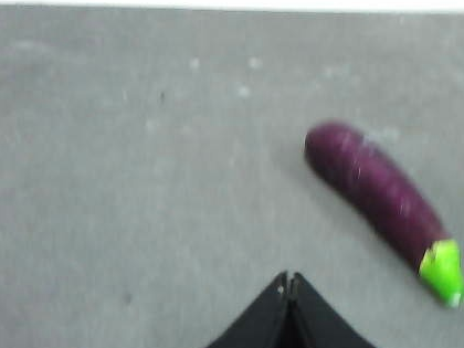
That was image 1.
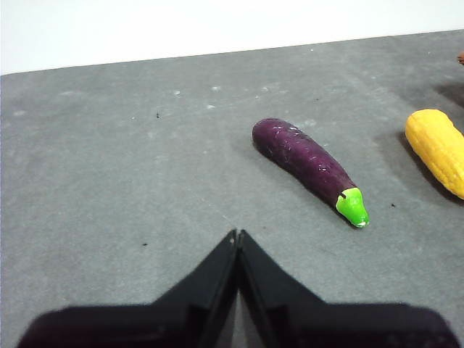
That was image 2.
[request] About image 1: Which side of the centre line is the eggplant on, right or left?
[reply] right
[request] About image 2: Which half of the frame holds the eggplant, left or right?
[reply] right
